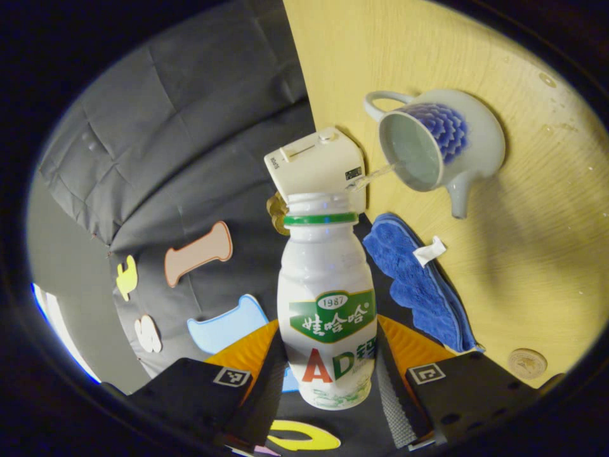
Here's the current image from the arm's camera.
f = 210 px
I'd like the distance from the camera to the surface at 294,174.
About 30.9 cm.
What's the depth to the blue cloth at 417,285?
Approximately 28.9 cm.
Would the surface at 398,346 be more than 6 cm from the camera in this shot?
Yes.
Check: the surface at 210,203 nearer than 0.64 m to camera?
Yes.
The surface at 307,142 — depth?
32.6 cm from the camera.
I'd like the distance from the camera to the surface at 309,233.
Close to 9.0 cm.
